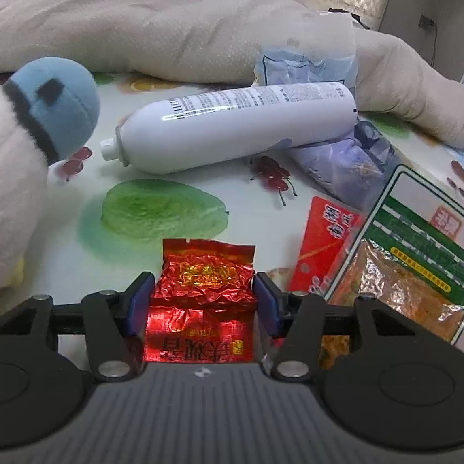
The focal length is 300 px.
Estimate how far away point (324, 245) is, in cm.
18.3
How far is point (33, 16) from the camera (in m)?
0.29
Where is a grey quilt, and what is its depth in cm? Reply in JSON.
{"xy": [144, 22], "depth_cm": 32.3}
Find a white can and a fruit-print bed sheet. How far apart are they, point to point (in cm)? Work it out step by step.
White can: pixel (237, 126), depth: about 22.6 cm
Fruit-print bed sheet: pixel (160, 209), depth: about 22.0 cm
Offset across the image: about 8.5 cm
Depth offset = 22.6 - 22.0 = 0.6 cm
Total distance = sqrt(offset across the image^2 + depth offset^2) = sqrt(8.5^2 + 0.6^2) = 8.5 cm
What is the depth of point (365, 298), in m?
0.09
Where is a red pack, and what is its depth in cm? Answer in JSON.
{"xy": [202, 278], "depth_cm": 14.9}
